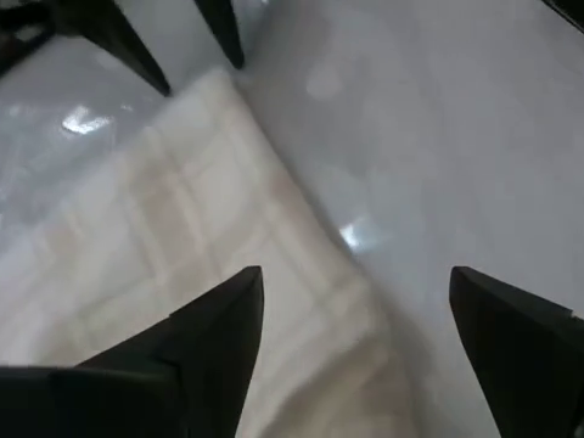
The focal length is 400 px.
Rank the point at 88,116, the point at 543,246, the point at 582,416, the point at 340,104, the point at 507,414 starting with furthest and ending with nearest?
1. the point at 88,116
2. the point at 340,104
3. the point at 543,246
4. the point at 507,414
5. the point at 582,416

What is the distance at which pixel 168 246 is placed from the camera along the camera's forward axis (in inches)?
8.92

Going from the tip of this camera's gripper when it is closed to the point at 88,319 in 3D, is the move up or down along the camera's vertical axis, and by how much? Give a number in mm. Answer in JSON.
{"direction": "down", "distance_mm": 37}

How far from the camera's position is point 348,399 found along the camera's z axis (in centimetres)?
14.2

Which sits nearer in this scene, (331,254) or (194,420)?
(194,420)

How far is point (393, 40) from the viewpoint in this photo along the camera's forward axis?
213 mm

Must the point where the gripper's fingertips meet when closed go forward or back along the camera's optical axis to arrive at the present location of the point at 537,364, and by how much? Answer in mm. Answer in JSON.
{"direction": "back", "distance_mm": 41}

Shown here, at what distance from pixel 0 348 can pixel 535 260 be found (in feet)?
1.015

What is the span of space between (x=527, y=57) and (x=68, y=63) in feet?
1.558

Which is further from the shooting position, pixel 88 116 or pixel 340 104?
pixel 88 116

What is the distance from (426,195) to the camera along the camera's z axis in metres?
0.161

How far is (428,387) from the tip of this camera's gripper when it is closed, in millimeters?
51

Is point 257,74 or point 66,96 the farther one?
point 66,96

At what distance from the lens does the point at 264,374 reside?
16.0 cm

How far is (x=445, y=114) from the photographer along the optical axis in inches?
6.85

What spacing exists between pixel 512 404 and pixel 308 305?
0.096 meters

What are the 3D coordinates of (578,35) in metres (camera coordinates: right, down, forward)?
(0.121, -0.078, 0.156)

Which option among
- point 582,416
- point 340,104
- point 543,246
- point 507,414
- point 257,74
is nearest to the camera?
point 582,416

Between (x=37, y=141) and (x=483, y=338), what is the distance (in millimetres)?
450

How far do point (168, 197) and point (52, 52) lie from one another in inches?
15.40

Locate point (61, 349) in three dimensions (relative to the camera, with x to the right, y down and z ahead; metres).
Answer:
(-0.131, 0.075, 0.233)

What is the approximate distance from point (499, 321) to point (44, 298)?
0.278 metres

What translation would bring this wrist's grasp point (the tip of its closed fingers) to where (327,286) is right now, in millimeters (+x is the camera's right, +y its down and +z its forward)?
(-4, 8, 54)

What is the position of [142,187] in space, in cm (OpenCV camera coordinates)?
(-9.6, -2.0, 26.5)

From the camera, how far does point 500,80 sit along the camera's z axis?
6.56 inches

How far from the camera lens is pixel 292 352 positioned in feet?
0.516

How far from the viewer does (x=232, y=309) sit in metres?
0.081
